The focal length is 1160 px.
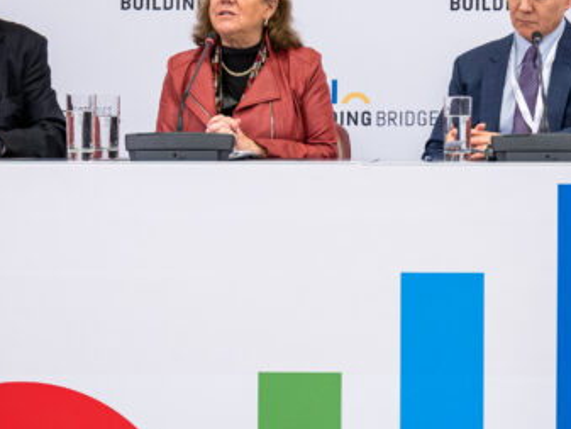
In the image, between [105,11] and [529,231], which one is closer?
[529,231]

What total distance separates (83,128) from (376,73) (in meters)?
2.21

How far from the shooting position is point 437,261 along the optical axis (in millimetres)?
2414

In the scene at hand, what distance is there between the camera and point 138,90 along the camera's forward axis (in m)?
4.86

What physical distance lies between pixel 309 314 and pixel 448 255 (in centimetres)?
32

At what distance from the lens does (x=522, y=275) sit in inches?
94.6

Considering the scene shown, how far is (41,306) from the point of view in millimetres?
2471

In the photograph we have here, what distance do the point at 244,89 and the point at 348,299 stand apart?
1311 mm

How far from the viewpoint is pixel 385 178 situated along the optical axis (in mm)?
2428

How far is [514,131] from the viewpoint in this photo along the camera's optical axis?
3.53 m

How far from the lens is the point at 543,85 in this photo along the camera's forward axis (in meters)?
3.48

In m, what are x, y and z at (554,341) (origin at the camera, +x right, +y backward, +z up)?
(0.56, -2.39, -0.26)

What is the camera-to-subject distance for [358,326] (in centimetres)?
243

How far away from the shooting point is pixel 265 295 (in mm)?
2442

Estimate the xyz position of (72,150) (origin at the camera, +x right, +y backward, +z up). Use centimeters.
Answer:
(-50, -278, 16)

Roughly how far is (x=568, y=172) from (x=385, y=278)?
0.44 metres

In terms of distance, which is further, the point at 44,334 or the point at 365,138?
the point at 365,138

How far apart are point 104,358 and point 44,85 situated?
59.7 inches

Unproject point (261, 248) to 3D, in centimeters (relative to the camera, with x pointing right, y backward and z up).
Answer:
(-5, -244, -7)

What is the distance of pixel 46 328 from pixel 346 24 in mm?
2628

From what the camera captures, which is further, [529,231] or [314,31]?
[314,31]
